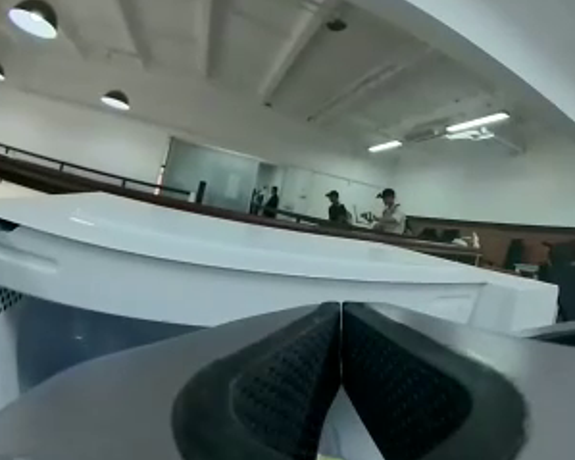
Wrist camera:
Seen from the camera, the spot at pixel (x=477, y=58) lies at a depth of 135.3 cm.
Seen from the camera, the spot at pixel (x=412, y=8) lies at a depth of 111.7 cm.
Seen from the camera, the spot at pixel (x=474, y=64) lies at a depth of 142.3 cm.
Seen from the camera, the spot at pixel (x=149, y=280) lies at a depth of 14.1 cm.
